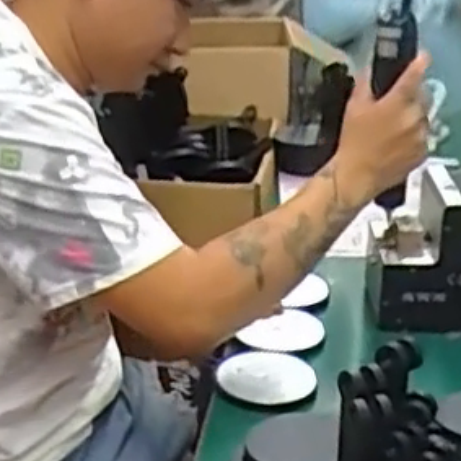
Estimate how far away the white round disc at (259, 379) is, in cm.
93.9
